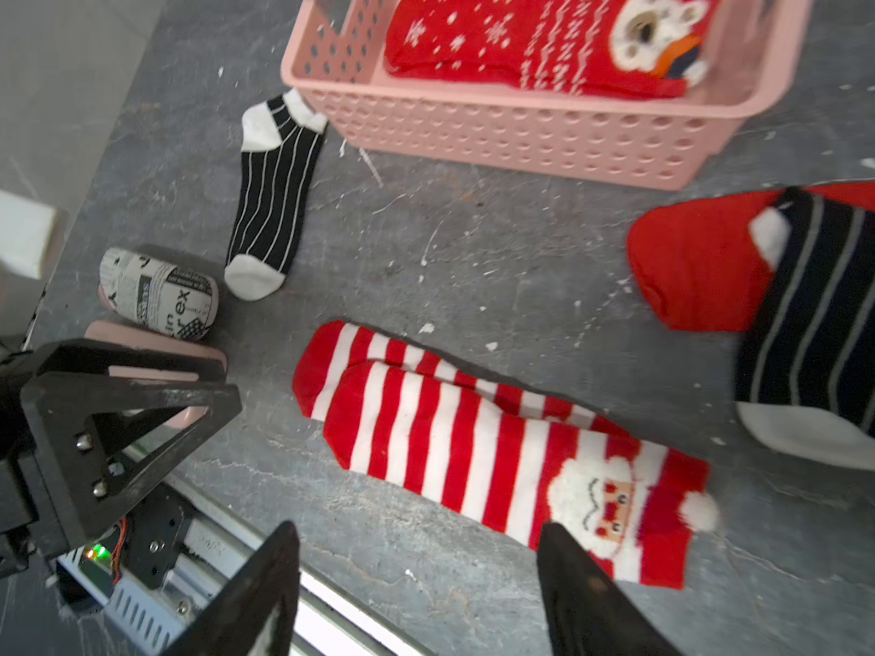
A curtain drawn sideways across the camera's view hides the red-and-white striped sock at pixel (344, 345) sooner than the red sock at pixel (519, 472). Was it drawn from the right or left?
left
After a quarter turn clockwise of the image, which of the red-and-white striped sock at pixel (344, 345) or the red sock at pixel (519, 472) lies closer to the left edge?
the red sock
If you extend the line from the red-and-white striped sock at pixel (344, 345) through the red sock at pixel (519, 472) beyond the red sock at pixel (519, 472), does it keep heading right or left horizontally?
right
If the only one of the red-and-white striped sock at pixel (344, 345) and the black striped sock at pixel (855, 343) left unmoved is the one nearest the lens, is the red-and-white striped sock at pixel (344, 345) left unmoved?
no
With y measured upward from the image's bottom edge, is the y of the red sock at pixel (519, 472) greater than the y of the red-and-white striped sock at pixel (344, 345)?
no
